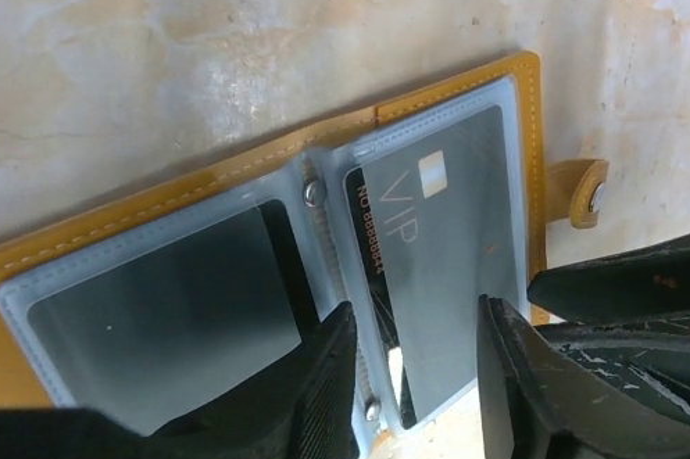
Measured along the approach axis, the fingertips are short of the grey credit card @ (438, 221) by 0.028m.
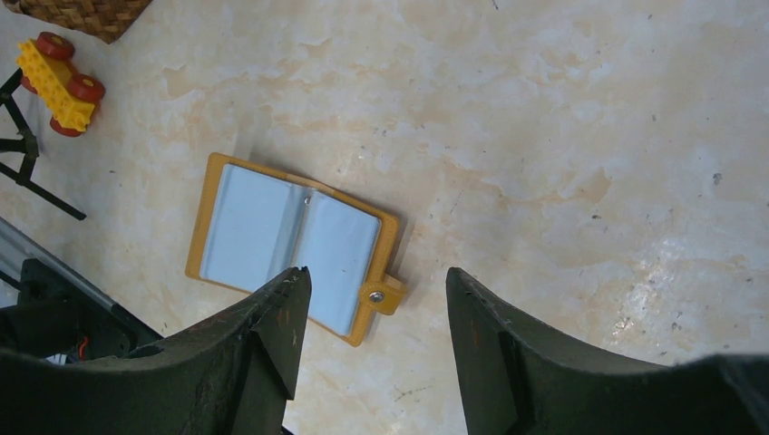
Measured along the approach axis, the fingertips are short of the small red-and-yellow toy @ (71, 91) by 0.257m.
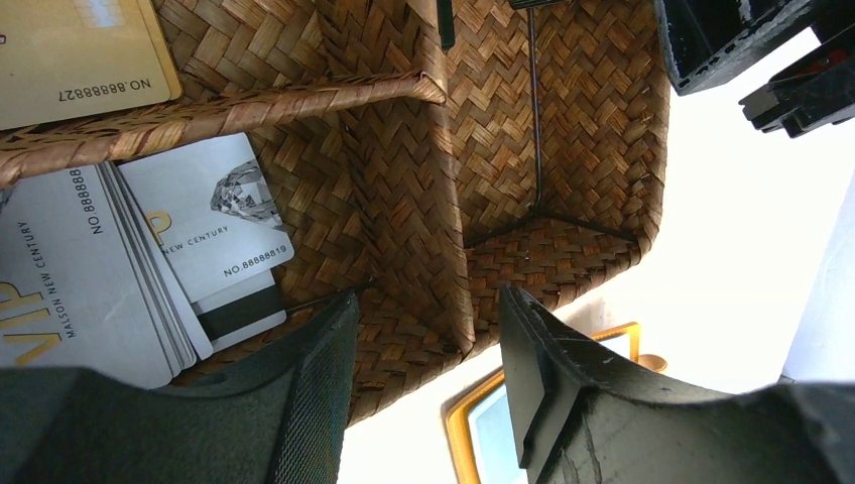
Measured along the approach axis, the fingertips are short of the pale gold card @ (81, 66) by 0.043m.
